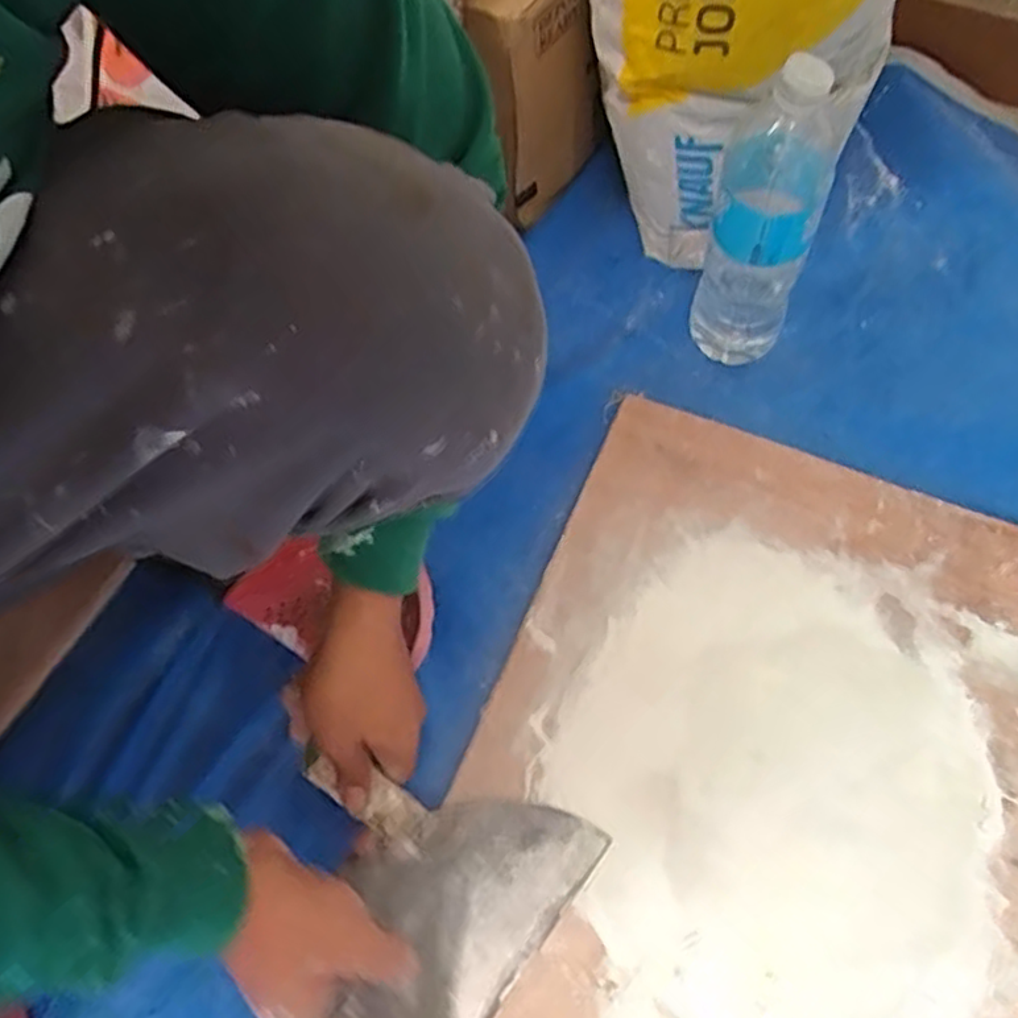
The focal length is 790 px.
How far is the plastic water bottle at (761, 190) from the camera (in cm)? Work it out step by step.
Edge pixels: (816, 55), (715, 360)
Real size ≈ 24.4 cm
Size in the image = √((816 - 715)² + (360 - 55)²) = 321 px
Depth = focal length · real size / size in the image = 790 · 24.4 / 321 = 60.0 cm
